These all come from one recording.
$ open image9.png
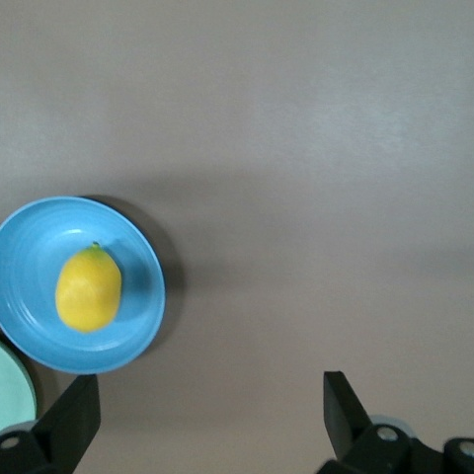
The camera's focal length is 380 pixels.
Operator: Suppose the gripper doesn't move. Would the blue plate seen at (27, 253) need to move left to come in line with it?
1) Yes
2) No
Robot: 2)
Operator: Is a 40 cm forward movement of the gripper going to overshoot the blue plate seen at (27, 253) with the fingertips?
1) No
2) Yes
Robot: 2)
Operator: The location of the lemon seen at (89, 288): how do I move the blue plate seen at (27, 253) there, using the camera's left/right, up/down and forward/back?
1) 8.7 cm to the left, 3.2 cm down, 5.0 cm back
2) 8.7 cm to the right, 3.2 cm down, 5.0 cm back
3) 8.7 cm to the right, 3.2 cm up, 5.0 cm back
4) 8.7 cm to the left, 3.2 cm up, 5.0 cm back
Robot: 2)
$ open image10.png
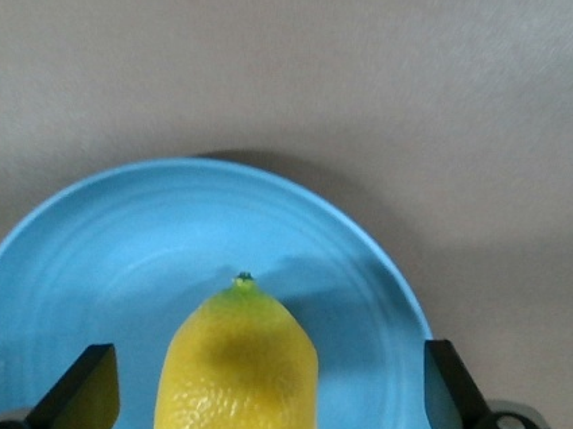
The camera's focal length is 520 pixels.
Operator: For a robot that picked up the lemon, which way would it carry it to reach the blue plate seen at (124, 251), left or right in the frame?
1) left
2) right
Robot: 1)
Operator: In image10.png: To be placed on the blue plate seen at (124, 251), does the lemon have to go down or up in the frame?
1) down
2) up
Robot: 2)
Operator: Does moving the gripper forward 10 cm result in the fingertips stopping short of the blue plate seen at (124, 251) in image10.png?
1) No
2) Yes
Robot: 1)
